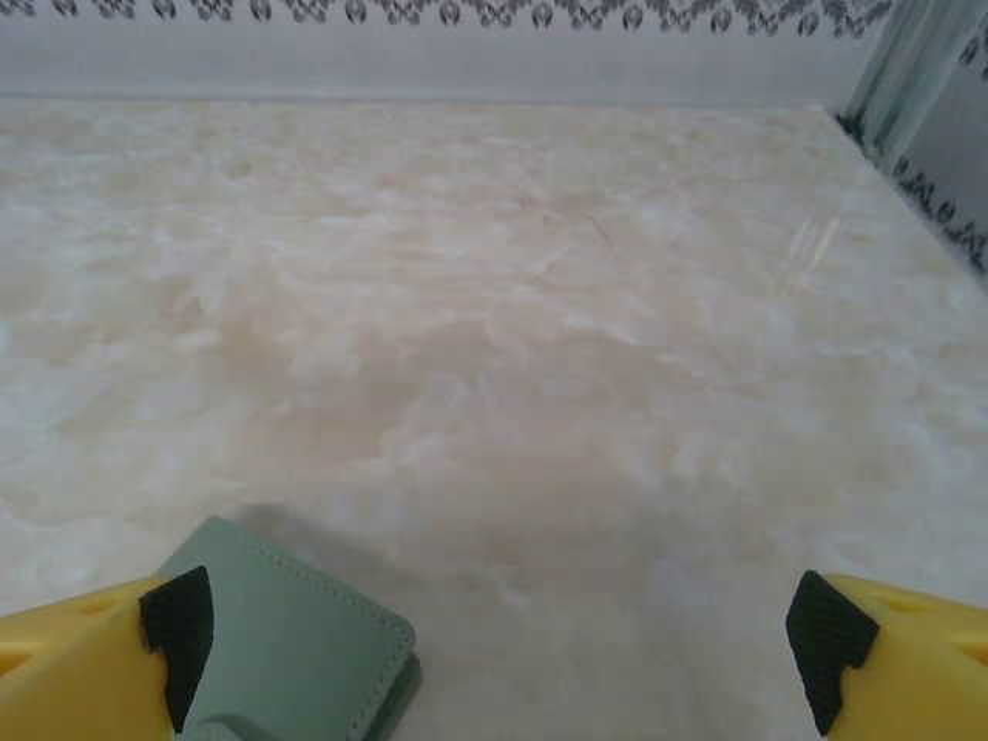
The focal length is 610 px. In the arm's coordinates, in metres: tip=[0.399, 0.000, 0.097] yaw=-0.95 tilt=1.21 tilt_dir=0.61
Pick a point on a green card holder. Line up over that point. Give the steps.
Green card holder: at (301, 639)
Going straight down, the gripper lands: below the picture
Gap right in the picture ≈ -0.051 m
Gap up in the picture ≈ 0.022 m
Picture right, in the arm's axes = (cos(yaw), sin(yaw)) = (cos(-0.95), sin(-0.95)) = (0.582, -0.813)
Picture up, in the arm's axes = (-sin(yaw), cos(yaw)) = (0.813, 0.582)
Move = gap right * picture right + gap up * picture up = -0.051 * (0.582, -0.813) + 0.022 * (0.813, 0.582) = (-0.012, 0.054) m
Target = tip + move = (0.399, 0.000) + (-0.012, 0.054) = (0.387, 0.054) m
Distance to move = sqrt((-0.012)^2 + 0.054^2) = 0.055 m
Lined up before moving (within 0.02 m)? 0.055 >= 0.02, so no
